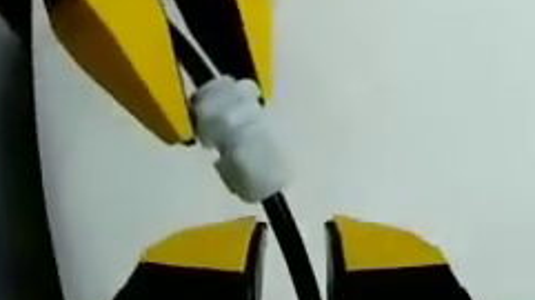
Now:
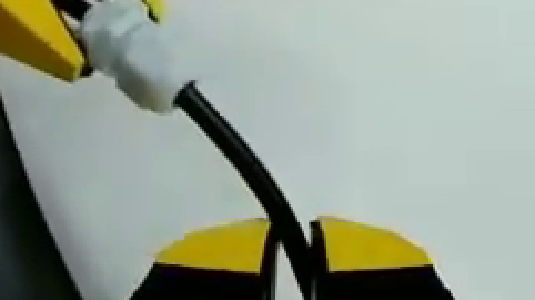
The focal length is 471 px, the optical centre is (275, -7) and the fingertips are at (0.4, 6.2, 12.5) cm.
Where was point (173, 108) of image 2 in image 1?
[257, 203]
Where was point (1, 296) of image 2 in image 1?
out of view
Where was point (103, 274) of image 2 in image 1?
[85, 262]
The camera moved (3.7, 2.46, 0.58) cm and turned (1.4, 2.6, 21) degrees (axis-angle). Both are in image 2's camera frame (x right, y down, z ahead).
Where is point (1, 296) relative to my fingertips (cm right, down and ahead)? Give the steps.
Same point in image 1: out of view, so can't triangulate
Depth ≈ 20.5 cm
Right of the camera ≈ -16.6 cm
Down from the camera ≈ 18.4 cm
Offset = (right, down, depth) - fingertips = (-16.6, 18.4, 20.5) - (0.4, 6.2, 12.5) = (-17.0, 12.2, 8.0) cm
Would closing now pinch that exact spot? no
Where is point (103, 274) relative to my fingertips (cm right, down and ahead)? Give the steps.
Same point in image 1: (85, 262)
Lens distortion: too large to triangulate
Depth ≈ 23.3 cm
Right of the camera ≈ -10.4 cm
Down from the camera ≈ 16.9 cm
Offset = (right, down, depth) - fingertips = (-10.4, 16.9, 23.3) - (0.4, 6.2, 12.5) = (-10.8, 10.7, 10.8) cm
Would closing now pinch that exact spot? no
